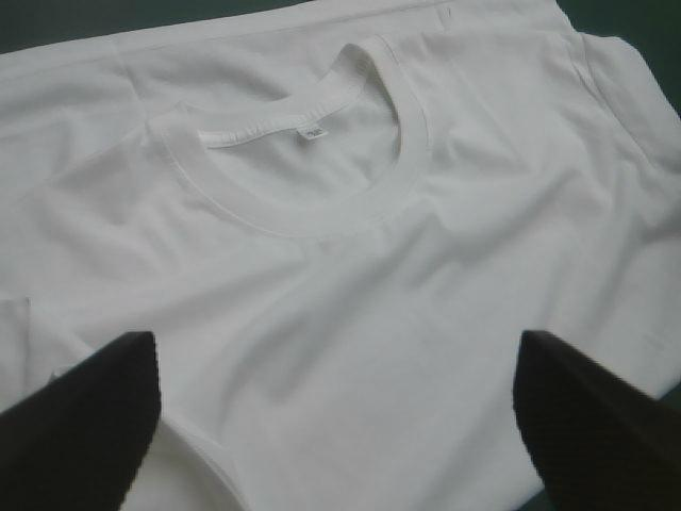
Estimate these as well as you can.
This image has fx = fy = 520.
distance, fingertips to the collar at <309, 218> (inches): 8
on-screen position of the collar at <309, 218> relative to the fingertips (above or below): above
